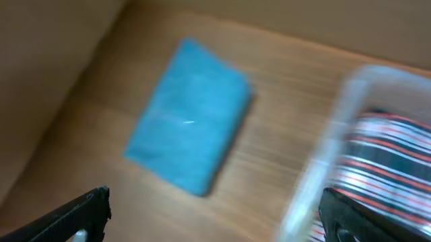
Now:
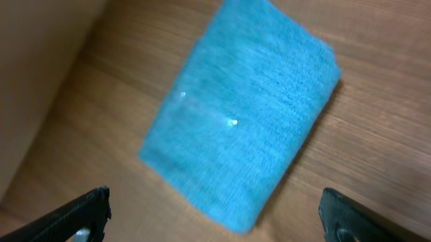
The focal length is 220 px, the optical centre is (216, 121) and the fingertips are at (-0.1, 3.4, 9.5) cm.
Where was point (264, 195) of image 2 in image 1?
[214, 166]
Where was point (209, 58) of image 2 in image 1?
[170, 84]
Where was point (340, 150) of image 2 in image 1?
[259, 136]
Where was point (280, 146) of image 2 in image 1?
[220, 134]
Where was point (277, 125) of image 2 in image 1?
[218, 121]
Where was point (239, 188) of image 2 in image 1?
[196, 164]
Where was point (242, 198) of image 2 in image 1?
[199, 171]
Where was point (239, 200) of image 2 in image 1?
[197, 172]
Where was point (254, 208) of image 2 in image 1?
[208, 176]
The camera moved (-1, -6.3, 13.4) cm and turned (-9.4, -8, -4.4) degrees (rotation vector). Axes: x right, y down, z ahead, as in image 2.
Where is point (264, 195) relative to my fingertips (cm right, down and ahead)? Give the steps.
Same point in image 1: (214, 166)
Lens distortion: small
Corrected for the turn = (214, 166) rotated by (9.4, 8, 4.4) degrees = (243, 130)
Parallax in y = 130 - 195 = -65 px
Pixels from centre = 130 - 121 = 9 px
Depth = (focal length · move down - pixels from centre · move ahead) / parallax = (220 · (-6.3) - 9 · 13.4) / (-65) = (-1386 - 120.6) / (-65) = -1506.6 / (-65) = 23.2 cm
Right of the camera ≈ 5.2 cm
Down from the camera ≈ 7.9 cm
From the fingertips = (right, down, depth) - fingertips = (5.2, 7.9, 23.2) - (-0.1, 3.4, 9.5) = (5.3, 4.5, 13.7) cm
If I closed now, would that point be between the fingertips? no
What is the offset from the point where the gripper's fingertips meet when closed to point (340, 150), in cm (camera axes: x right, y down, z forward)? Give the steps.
Same point in image 1: (259, 136)
Lens distortion: small
Corrected for the turn = (259, 136) rotated by (9.4, 8, 4.4) degrees = (292, 104)
Parallax in x = 292 - 340 = -48 px
Pixels from centre = 292 - 216 = 76 px
Depth = (focal length · move right - pixels from centre · move ahead) / parallax = (220 · (-1) - 76 · 13.4) / (-48) = (-220 - 1018.4) / (-48) = -1238.4 / (-48) = 25.8 cm
Right of the camera ≈ 14.8 cm
Down from the camera ≈ 3.4 cm
From the fingertips = (right, down, depth) - fingertips = (14.8, 3.4, 25.8) - (-0.1, 3.4, 9.5) = (14.9, 0.0, 16.3) cm
If I closed now, would that point be between the fingertips? no
